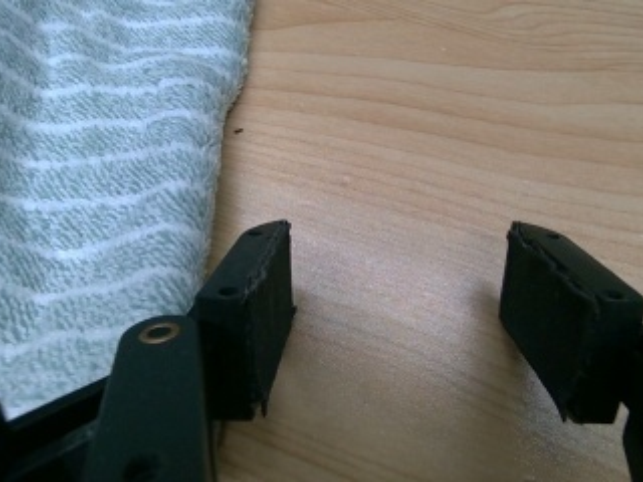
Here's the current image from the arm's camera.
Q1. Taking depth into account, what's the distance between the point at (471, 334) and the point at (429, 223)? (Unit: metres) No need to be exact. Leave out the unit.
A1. 0.03

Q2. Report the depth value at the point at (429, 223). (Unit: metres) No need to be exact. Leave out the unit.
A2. 0.12

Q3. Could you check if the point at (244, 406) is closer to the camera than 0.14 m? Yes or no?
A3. yes

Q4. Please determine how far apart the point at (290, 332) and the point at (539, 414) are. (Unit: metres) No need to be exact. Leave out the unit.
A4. 0.06

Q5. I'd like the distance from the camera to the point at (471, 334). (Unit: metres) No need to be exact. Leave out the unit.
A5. 0.10

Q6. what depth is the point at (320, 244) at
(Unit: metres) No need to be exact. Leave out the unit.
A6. 0.12

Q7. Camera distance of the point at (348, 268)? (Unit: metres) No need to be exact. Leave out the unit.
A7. 0.11

